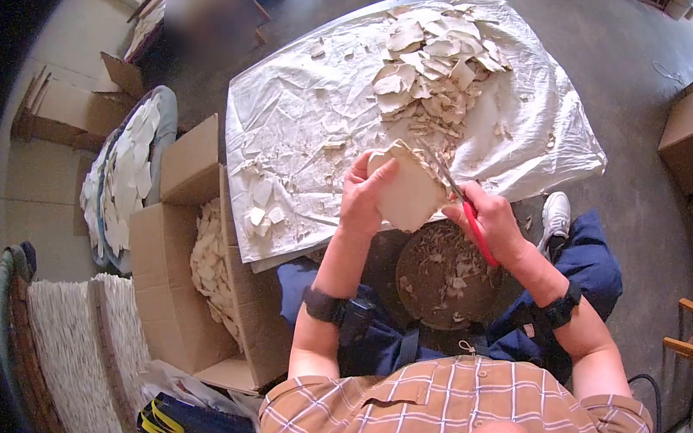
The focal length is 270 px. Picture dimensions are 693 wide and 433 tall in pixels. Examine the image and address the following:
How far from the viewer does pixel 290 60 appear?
0.631 meters

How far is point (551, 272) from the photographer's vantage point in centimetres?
24.9

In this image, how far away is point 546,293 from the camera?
246mm

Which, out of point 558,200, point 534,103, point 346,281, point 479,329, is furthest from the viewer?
point 558,200

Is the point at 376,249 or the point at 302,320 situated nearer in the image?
the point at 302,320

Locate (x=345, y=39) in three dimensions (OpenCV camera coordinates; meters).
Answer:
(-0.020, -0.463, 0.579)

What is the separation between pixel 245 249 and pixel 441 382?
1.687 ft

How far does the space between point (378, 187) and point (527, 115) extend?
0.367m

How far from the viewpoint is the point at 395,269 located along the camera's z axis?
0.742 m

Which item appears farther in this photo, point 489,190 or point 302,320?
point 489,190

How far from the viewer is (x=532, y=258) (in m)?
0.257

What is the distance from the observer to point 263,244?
58.1 centimetres

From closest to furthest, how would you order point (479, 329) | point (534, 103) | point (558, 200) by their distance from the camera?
1. point (534, 103)
2. point (479, 329)
3. point (558, 200)

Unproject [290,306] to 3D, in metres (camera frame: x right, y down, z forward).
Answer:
(-0.095, 0.146, 0.412)

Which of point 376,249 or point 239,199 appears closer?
point 239,199

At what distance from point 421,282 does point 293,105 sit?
58.7 centimetres

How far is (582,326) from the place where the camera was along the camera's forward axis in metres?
0.209

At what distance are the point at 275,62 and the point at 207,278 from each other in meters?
0.708

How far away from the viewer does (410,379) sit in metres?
0.244

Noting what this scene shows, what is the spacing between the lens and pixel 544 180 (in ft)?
1.262

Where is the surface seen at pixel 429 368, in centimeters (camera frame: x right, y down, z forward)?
(9.3, 17.7, 26.0)

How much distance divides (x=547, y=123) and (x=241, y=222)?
0.703 metres

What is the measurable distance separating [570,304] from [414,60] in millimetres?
521
